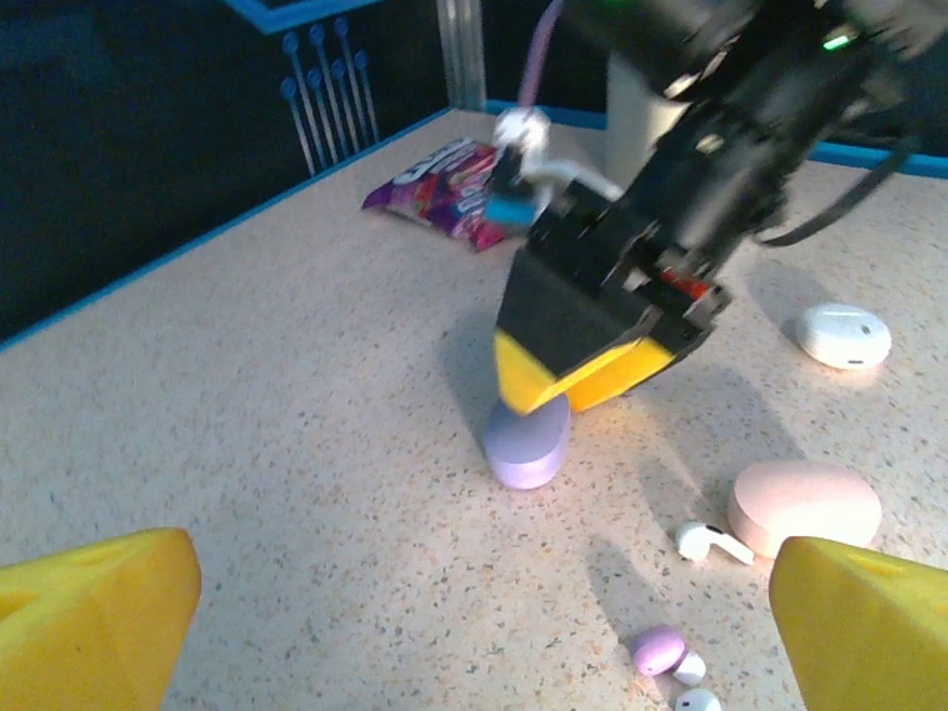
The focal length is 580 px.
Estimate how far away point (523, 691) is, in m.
0.22
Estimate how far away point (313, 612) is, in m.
0.25
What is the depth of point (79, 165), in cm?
46.7
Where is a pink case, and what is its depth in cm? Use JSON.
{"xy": [805, 507], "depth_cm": 24.2}
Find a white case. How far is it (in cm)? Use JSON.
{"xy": [845, 335], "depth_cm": 33.0}
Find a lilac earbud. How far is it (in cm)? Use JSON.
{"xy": [659, 649], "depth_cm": 21.5}
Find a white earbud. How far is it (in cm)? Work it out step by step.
Location: (710, 538)
Endpoints: (675, 539), (743, 545)
Span in the image = √((743 - 675)² + (545 - 539)²) = 68 px
Real span ≈ 2.8 cm
Distance from the camera = focal length × real span / span in the image = 580 × 2.8 / 68 = 23.9 cm
